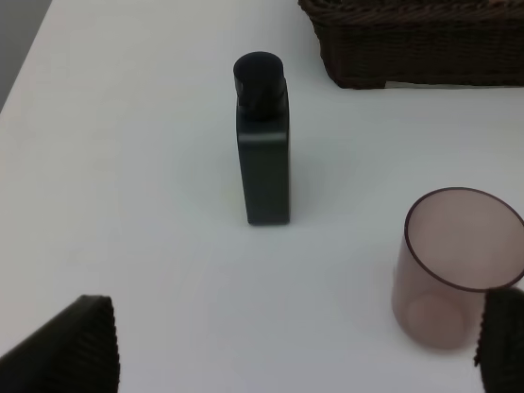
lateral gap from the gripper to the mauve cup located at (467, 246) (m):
right by 0.111
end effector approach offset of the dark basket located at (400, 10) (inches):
14.1
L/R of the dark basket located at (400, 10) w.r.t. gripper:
right
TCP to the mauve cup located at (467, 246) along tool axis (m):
0.202
